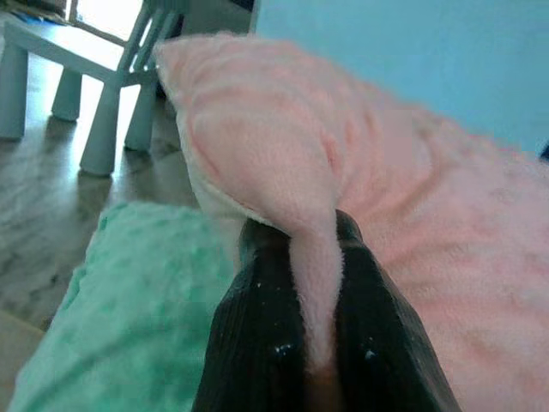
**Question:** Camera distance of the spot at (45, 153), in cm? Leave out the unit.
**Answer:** 99.9

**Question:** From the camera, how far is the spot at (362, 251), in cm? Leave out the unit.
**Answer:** 6.9

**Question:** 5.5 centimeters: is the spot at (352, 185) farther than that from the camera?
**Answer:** yes

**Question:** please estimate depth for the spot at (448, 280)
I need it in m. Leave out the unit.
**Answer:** 0.102

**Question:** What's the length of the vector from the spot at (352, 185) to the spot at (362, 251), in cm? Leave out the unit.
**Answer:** 5.0

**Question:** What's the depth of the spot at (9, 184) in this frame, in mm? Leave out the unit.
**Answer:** 857

